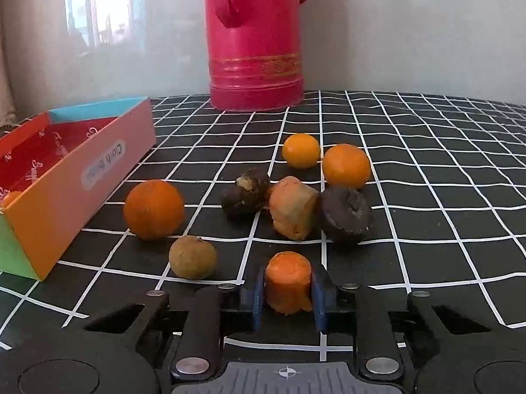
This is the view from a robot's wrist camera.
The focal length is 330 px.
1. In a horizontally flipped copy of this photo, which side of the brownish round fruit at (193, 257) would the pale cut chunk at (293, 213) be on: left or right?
left
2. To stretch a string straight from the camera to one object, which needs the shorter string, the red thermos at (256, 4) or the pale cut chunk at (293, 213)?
the pale cut chunk
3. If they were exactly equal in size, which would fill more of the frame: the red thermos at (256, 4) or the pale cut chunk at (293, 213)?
the pale cut chunk
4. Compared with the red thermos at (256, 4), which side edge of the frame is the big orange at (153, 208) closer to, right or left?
left
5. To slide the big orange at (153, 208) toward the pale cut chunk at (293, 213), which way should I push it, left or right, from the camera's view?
right
